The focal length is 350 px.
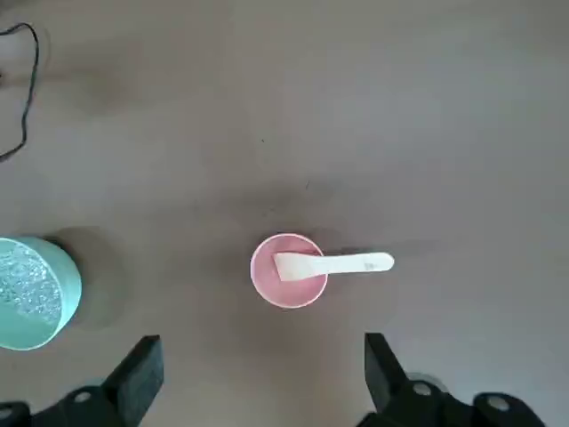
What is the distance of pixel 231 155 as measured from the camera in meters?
0.565

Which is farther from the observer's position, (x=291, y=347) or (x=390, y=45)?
(x=291, y=347)

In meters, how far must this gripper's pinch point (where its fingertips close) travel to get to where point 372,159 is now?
0.428

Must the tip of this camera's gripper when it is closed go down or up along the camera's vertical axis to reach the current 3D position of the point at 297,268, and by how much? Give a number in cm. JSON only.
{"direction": "down", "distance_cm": 3.2}

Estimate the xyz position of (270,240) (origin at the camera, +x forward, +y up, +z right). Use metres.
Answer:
(0.528, -0.039, -0.023)

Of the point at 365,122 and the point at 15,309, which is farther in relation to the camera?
the point at 15,309

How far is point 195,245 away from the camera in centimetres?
60.6

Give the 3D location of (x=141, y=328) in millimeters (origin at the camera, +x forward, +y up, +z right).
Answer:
(655, -218, -275)

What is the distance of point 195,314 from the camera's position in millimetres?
631

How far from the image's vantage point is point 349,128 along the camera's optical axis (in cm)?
53.0

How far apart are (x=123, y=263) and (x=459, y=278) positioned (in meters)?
0.585

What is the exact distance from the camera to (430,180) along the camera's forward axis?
0.526 meters

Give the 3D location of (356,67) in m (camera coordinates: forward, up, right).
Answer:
(0.513, 0.221, 0.105)

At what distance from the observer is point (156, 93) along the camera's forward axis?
0.566 m

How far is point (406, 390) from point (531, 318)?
0.582 metres

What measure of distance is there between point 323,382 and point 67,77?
0.697 metres

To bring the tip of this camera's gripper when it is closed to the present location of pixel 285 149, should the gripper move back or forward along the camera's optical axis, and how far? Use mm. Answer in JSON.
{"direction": "forward", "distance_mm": 395}

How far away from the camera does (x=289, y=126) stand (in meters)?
0.543

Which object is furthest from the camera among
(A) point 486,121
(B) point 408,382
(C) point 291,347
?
(C) point 291,347

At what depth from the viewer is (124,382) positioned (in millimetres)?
106

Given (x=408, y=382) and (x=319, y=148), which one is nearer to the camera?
(x=408, y=382)

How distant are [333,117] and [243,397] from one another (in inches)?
20.95

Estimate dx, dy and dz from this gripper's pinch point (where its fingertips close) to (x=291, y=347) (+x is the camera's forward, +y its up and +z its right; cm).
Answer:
(45.8, -18.2, 1.8)

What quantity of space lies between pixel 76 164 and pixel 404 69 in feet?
1.879

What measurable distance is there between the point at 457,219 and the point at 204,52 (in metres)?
0.475

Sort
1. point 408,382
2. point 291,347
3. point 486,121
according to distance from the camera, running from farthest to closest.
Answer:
point 291,347, point 486,121, point 408,382

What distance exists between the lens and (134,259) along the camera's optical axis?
629 millimetres
